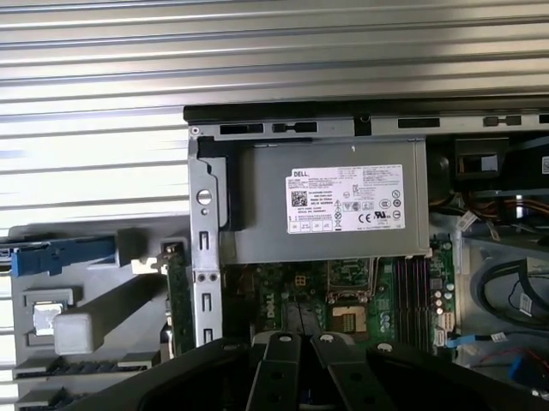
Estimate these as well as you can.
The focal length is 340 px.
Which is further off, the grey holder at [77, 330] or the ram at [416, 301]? Comparing how far the grey holder at [77, 330] and the ram at [416, 301] are from the camera, the farther is the ram.
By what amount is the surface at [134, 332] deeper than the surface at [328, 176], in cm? The front-to-back separation from the surface at [328, 176] back to the surface at [134, 332] is 15.0 cm.
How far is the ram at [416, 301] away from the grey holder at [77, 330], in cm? The vector from the ram at [416, 301] to the grey holder at [77, 330] has a length of 31.8 cm.
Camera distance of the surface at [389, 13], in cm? The distance from the camera to the surface at [389, 13] is 37.8 cm.
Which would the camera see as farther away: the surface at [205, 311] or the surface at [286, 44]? Measured from the camera, the farther of the surface at [205, 311] and the surface at [286, 44] is the surface at [286, 44].
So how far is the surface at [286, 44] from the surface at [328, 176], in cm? The surface at [286, 44] and the surface at [328, 176] sit about 22.7 cm from each other.
